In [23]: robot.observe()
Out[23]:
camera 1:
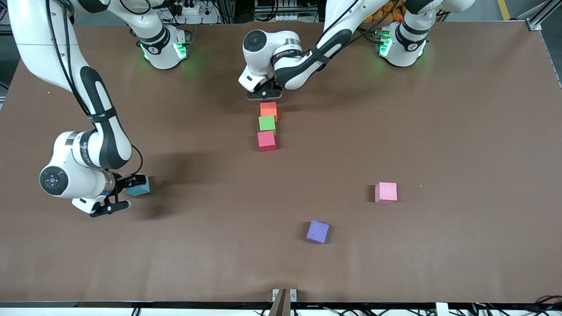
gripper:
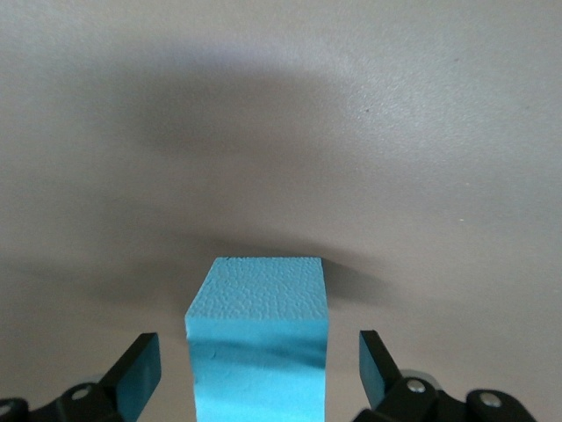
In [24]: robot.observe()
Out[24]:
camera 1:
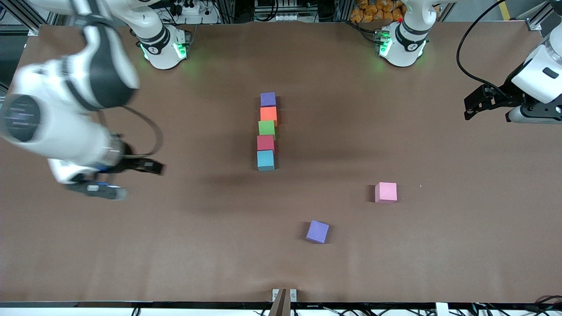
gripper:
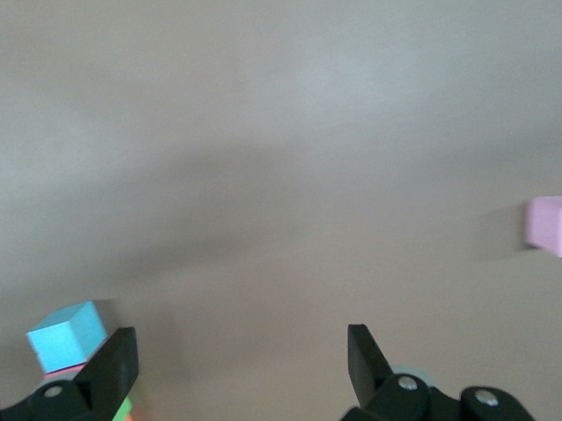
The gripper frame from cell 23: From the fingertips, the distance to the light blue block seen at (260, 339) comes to 30 mm.
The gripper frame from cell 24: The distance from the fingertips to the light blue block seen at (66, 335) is 401 mm.
